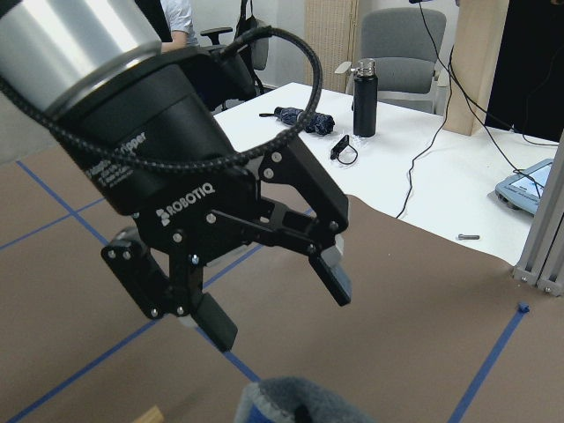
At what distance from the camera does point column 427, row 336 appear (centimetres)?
55.7 cm
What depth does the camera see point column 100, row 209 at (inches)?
35.2 in
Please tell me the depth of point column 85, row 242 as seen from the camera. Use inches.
31.5 in
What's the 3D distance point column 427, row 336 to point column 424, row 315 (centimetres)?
3.7 cm
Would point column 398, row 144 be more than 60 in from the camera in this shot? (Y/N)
N
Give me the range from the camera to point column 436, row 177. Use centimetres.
106.4 cm
